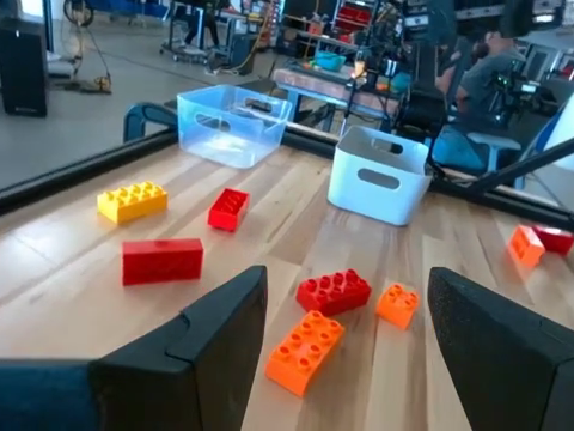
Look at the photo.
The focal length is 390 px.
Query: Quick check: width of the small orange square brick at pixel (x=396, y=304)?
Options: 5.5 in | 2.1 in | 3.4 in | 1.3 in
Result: 1.3 in
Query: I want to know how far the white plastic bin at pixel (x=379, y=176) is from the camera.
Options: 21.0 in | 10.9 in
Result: 21.0 in
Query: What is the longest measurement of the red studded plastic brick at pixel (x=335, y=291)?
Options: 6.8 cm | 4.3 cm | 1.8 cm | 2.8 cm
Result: 6.8 cm
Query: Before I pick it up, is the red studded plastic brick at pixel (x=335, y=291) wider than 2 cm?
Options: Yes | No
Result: Yes
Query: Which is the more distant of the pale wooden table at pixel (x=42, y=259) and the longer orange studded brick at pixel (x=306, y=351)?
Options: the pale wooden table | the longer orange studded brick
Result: the pale wooden table
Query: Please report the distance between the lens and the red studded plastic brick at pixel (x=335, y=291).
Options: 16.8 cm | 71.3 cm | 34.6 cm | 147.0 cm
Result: 34.6 cm
